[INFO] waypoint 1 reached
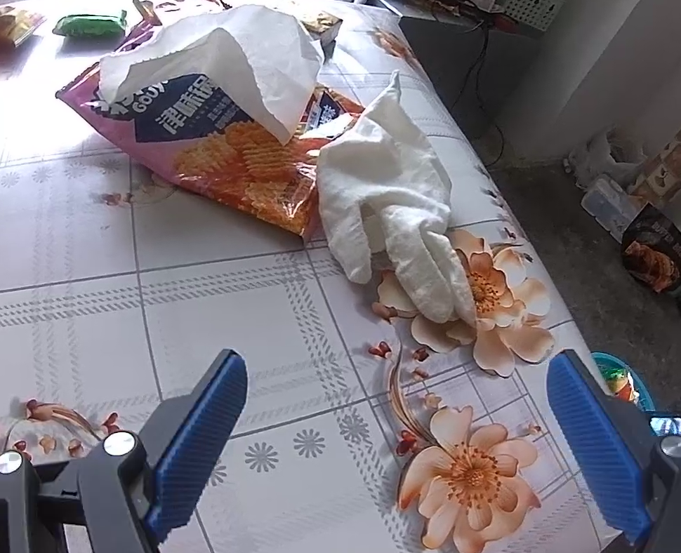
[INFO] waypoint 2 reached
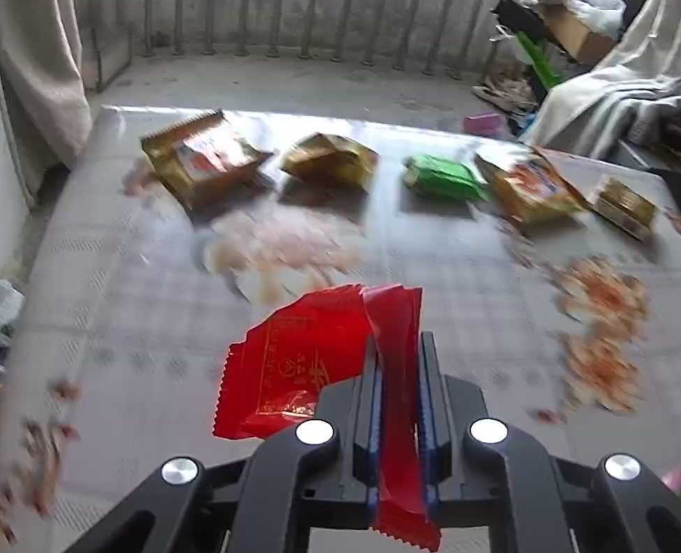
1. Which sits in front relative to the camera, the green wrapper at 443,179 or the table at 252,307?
the table
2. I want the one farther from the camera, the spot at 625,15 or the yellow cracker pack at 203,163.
the spot at 625,15
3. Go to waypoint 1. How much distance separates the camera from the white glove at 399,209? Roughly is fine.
27cm
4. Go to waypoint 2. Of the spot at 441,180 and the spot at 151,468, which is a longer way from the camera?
the spot at 441,180
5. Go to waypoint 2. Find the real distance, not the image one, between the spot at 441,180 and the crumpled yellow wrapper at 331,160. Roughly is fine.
11cm
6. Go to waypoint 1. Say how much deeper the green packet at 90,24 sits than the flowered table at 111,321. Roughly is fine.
11cm
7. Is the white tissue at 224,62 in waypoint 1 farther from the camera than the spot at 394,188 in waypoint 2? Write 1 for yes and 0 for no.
0
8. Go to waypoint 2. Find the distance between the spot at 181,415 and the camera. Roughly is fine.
25cm
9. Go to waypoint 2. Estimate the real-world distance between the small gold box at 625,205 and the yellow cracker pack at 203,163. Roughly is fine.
46cm
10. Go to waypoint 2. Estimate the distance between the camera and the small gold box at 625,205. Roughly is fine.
41cm
